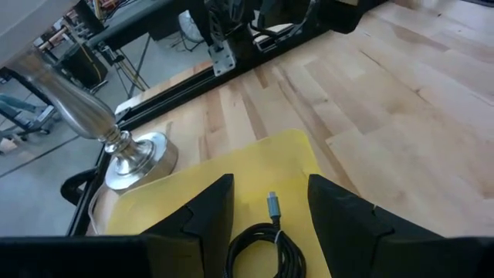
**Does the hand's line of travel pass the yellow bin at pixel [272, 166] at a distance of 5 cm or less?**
no

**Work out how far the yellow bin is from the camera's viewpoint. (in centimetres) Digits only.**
33

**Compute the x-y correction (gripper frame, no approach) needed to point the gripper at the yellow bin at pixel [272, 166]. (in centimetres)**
2 right / 9 down

